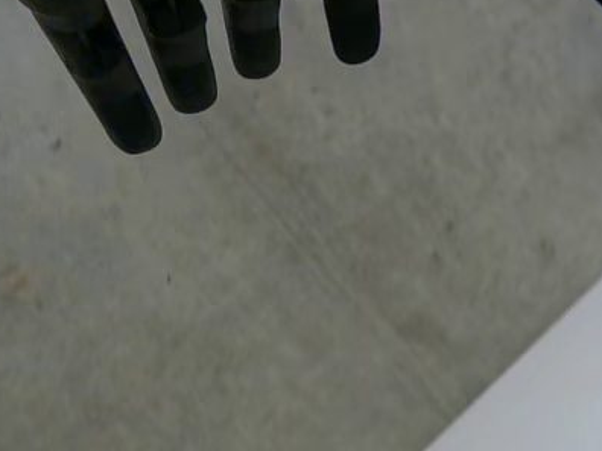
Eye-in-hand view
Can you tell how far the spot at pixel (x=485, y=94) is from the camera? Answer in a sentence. The camera depth at the spot at pixel (x=485, y=94) is 70.2 centimeters.
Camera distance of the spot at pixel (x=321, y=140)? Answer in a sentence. The camera is separated from the spot at pixel (x=321, y=140) by 66.8 centimeters.
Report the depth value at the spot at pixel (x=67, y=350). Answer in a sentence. The range from the camera to the spot at pixel (x=67, y=350) is 60.4 centimeters.
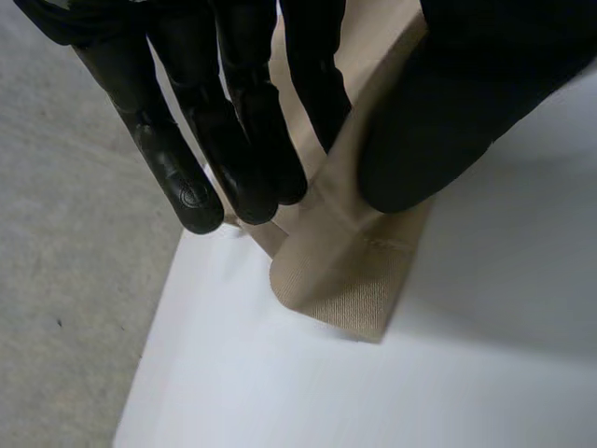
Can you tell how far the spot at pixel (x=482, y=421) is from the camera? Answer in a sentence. The camera depth at the spot at pixel (x=482, y=421) is 9.3 centimeters.
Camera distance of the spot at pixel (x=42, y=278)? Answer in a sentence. The camera is separated from the spot at pixel (x=42, y=278) by 41.9 centimeters.
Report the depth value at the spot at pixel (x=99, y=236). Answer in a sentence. The range from the camera to the spot at pixel (x=99, y=236) is 45.6 centimeters.
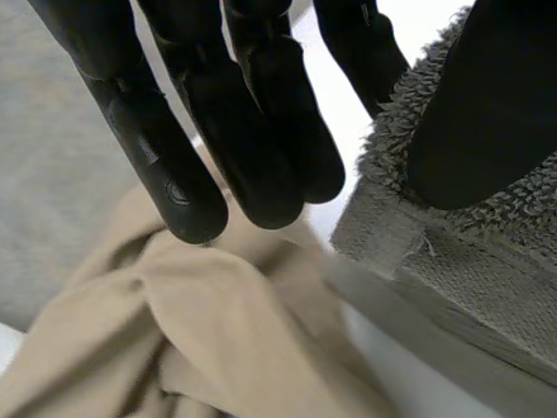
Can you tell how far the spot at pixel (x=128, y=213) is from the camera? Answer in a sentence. The camera depth at the spot at pixel (x=128, y=213) is 33.0 centimeters.
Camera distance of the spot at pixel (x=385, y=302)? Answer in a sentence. The camera is separated from the spot at pixel (x=385, y=302) by 22.9 centimeters.
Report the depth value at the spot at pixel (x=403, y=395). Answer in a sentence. The range from the camera to the spot at pixel (x=403, y=395) is 19.5 centimeters.
